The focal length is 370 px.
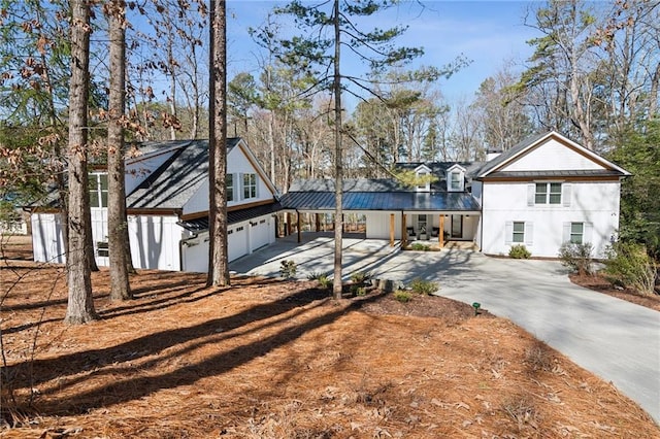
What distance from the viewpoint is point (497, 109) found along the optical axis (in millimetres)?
35750

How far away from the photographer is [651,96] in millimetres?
22359

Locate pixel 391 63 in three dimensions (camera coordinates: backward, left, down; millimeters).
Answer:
(-9586, -1586, -4039)

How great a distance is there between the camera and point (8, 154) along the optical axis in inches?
208

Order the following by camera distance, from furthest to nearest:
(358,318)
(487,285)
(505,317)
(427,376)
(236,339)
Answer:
(487,285) → (505,317) → (358,318) → (236,339) → (427,376)

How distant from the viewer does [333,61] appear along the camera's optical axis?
9438 millimetres

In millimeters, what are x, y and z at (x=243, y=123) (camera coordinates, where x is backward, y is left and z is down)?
(-35906, 8338, -9336)

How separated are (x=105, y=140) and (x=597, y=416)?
43.0 feet

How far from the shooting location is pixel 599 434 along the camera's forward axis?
414cm

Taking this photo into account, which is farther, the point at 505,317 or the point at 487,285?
the point at 487,285

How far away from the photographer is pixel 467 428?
3885mm

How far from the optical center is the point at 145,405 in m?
3.73

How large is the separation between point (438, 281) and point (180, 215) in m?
10.2

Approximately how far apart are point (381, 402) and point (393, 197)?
66.9ft

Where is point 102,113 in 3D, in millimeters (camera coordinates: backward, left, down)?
(-5328, 3267, -1519)

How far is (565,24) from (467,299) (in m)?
20.4

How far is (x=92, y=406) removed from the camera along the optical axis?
3.58m

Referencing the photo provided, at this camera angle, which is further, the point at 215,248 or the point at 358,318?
the point at 215,248

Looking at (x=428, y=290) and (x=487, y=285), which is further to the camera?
(x=487, y=285)

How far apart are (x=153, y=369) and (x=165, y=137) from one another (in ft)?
120

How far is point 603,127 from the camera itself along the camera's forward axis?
31984 millimetres

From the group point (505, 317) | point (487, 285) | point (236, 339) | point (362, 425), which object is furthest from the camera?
point (487, 285)

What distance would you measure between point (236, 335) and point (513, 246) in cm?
1781
